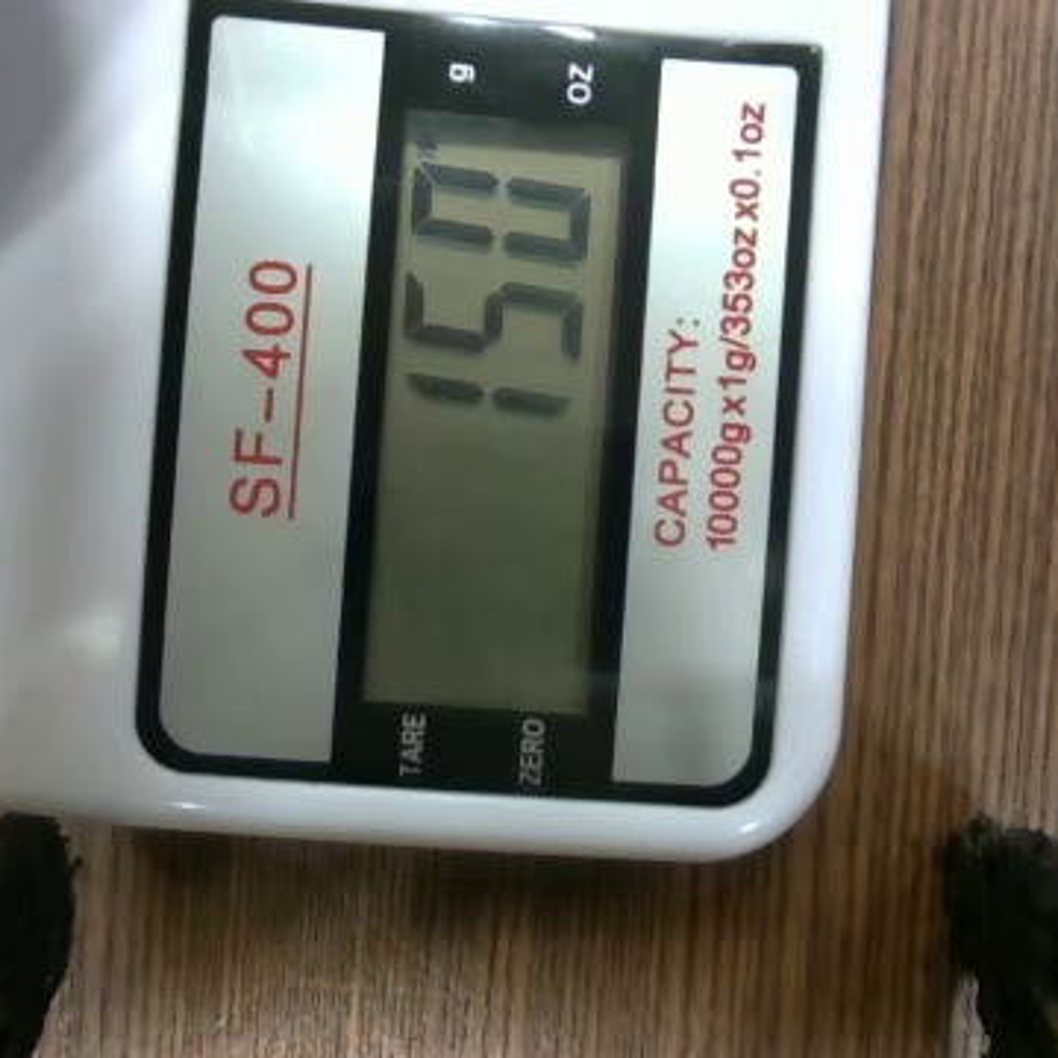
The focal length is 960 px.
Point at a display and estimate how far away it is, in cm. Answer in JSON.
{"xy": [492, 439], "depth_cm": 8.4}
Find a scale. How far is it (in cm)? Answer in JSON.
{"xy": [304, 527], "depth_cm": 8.4}
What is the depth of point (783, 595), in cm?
8.5
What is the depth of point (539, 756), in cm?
8.4
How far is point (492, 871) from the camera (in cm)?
10.3
